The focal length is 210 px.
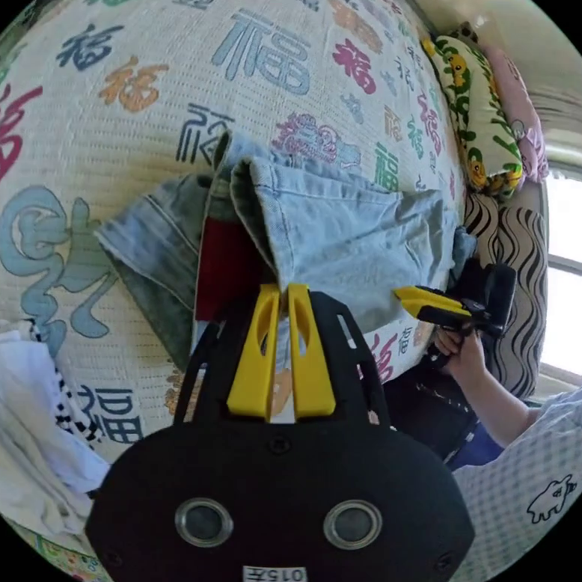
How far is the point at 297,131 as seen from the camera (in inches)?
9.68

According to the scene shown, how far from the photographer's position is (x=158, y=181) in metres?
0.174

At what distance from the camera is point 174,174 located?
18.2 cm

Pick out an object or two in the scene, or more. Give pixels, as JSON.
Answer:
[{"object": "cream bedspread", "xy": [147, 25]}]

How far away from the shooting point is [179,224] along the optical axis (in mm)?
159

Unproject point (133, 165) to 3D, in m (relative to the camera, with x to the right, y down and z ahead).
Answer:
(-0.161, -0.126, 0.154)

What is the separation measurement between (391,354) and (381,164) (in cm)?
51.5

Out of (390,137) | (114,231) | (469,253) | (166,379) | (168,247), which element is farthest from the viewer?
(469,253)

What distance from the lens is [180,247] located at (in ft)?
0.547

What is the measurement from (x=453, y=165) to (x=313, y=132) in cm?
95.0

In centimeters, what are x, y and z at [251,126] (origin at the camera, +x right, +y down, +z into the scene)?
(-4.8, -20.4, 21.0)

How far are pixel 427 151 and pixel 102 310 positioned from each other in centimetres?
84.9

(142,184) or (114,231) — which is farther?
(142,184)

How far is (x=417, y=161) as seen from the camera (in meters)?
0.454

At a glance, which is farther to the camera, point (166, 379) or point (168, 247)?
point (166, 379)

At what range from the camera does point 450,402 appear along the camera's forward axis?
797 millimetres

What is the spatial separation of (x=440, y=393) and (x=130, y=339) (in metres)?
1.250

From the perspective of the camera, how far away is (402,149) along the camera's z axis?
0.399 metres
